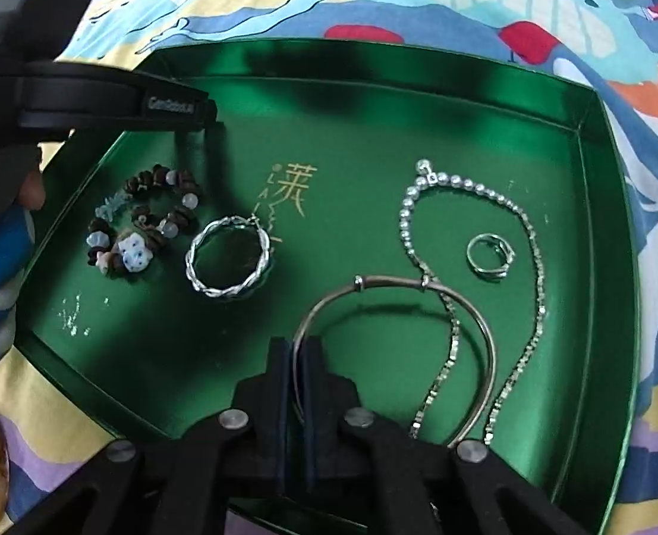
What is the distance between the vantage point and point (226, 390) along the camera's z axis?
0.410ft

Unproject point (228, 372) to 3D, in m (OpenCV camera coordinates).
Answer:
(-0.037, 0.039, 0.128)

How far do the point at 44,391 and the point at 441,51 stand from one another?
0.880 feet

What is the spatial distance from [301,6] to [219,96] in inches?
6.60

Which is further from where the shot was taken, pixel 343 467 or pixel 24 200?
pixel 24 200

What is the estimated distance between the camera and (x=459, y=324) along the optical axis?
12.8cm

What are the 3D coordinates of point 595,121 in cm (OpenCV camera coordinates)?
(14.3, -7.3, 14.3)

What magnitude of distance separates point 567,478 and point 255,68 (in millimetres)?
276

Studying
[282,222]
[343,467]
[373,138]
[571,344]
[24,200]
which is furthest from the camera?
[373,138]

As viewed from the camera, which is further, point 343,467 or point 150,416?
point 150,416

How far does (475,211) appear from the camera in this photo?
0.495 feet

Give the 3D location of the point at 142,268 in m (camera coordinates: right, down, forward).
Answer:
(-0.086, 0.001, 0.153)

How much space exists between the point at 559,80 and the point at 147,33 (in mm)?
433

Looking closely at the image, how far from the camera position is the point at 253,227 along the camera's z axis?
159 millimetres

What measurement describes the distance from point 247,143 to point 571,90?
0.18m

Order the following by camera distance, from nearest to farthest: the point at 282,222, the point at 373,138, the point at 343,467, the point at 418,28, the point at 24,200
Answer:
the point at 343,467 → the point at 24,200 → the point at 282,222 → the point at 373,138 → the point at 418,28

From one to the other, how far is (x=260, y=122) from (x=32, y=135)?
5.64 inches

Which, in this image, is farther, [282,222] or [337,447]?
[282,222]

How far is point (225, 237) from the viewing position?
0.520 ft

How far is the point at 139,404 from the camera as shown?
0.12 metres

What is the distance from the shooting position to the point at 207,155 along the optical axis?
0.19 metres

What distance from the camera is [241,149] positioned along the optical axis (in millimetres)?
188

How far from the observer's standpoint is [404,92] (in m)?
0.20
